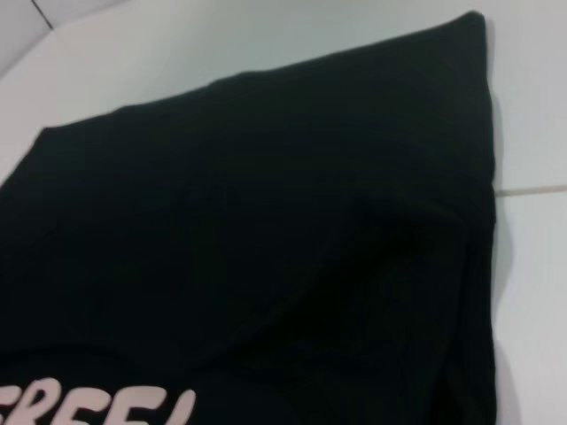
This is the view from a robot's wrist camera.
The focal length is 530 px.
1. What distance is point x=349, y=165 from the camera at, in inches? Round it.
about 16 inches
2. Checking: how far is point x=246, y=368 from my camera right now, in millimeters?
about 304 millimeters
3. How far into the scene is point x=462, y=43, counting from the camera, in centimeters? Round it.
about 46 centimeters
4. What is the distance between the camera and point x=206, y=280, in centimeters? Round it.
about 37 centimeters
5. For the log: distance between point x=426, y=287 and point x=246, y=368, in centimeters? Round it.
about 11 centimeters
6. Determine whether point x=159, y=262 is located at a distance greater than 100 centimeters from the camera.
no
